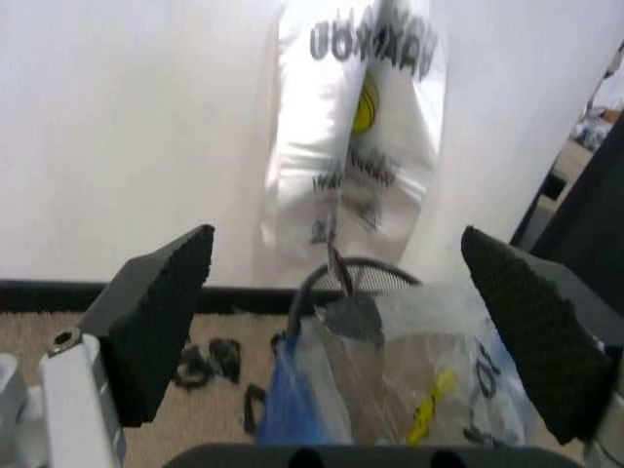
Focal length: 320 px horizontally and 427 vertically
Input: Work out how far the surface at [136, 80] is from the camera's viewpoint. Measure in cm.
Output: 38.2
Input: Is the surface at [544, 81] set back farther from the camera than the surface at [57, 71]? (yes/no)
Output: yes
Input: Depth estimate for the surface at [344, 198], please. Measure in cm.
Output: 54.9
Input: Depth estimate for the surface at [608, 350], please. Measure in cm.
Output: 7.0
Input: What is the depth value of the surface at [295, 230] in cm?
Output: 46.9
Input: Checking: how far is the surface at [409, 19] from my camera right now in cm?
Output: 41.6
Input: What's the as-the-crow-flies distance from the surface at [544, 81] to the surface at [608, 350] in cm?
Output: 59.9
